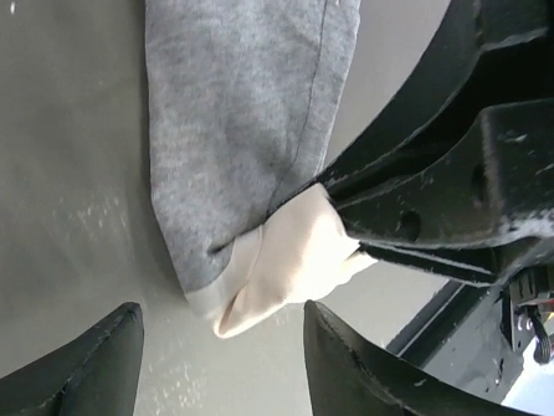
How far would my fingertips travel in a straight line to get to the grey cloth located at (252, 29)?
That's about 9.6 centimeters.
